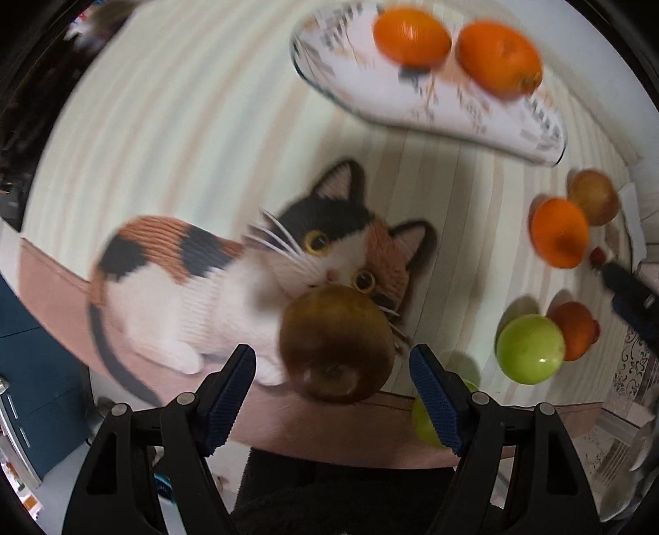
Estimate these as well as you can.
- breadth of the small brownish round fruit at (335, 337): 2.2 in
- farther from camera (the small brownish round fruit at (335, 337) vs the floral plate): The floral plate
